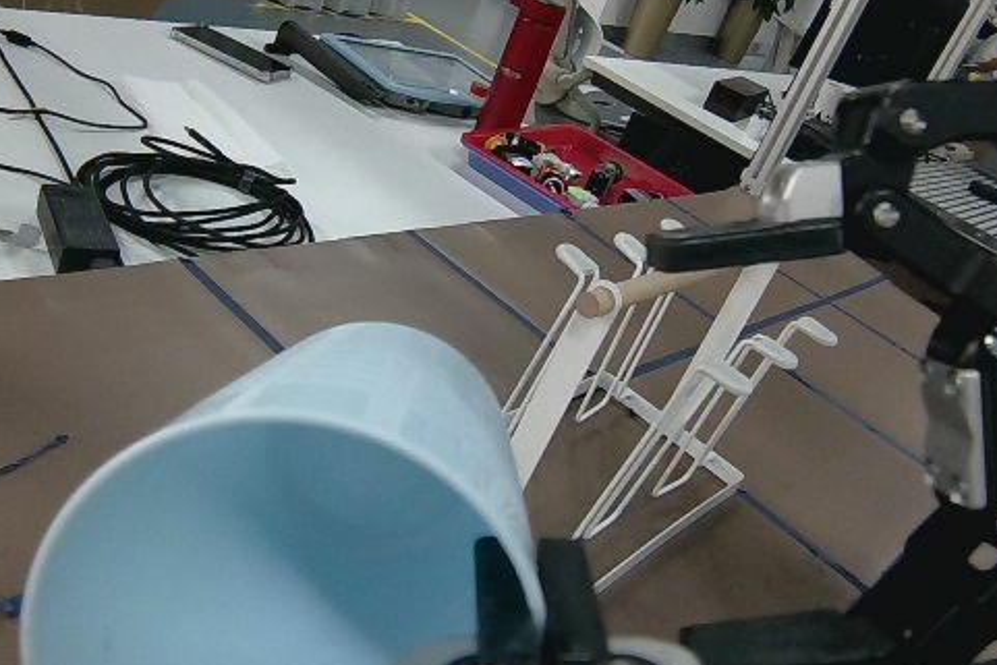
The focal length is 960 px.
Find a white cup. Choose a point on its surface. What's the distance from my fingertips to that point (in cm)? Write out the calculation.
Where the fingertips would meet: at (544, 597), depth ~ 16.0 cm
White cup: at (278, 539), depth ~ 20.2 cm
Ahead = object depth - fingertip depth = 20.2 - 16.0 = 4.2 cm
Right of the fingertips ~ -5.2 cm
Down from the fingertips ~ 0.3 cm
Straight-line distance = sqrt(ahead**2 + right**2 + down**2) = sqrt(4.2**2 + (-5.2)**2 + 0.3**2) = 6.7 cm
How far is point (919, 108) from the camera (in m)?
0.190
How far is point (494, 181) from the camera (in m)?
1.272
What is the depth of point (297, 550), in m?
0.203
